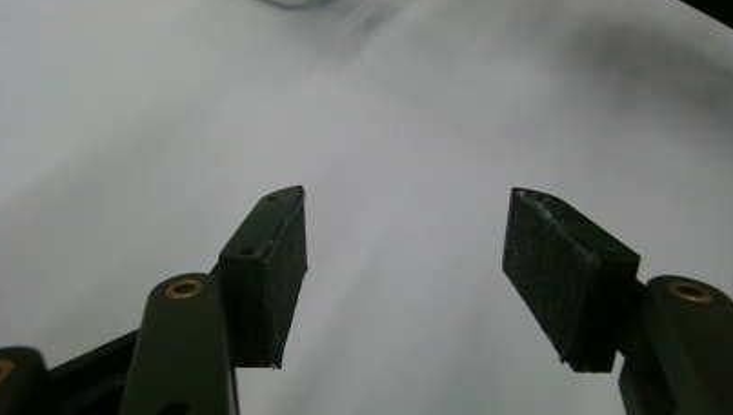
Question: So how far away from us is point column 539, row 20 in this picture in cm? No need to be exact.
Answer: About 31 cm

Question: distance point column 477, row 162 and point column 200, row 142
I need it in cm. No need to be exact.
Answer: About 15 cm

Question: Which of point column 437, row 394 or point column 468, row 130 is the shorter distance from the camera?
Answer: Point column 437, row 394

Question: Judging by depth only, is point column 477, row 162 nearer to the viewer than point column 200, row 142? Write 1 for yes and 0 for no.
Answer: 0

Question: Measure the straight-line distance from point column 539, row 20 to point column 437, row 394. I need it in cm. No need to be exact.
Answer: About 29 cm

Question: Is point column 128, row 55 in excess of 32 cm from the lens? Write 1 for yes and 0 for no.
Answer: 0

